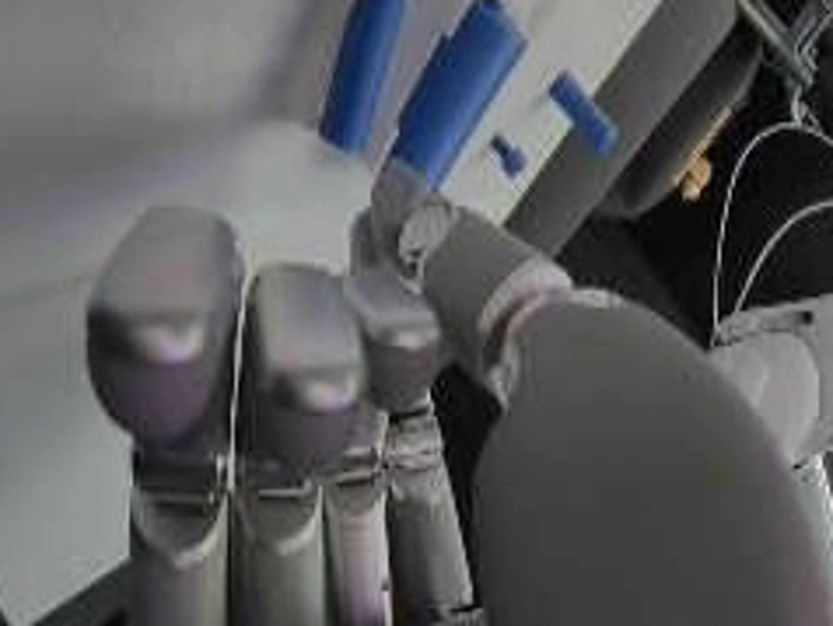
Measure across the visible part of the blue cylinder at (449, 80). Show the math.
True size ≈ 2.2 cm
Edges: (427, 67), (487, 104)
Size in the image = √((487 − 427)² + (104 − 67)²) = 70 px
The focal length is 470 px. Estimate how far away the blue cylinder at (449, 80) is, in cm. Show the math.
Depth = focal length × true size ÷ size in the image = 470 × 2.2 ÷ 70 = 14.8 cm
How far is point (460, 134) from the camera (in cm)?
15.6
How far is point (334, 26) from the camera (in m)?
0.123
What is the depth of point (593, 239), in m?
2.402
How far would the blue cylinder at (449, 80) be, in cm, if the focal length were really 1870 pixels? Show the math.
Depth = focal length × true size ÷ size in the image = 1870 × 2.2 ÷ 70 = 58.8 cm
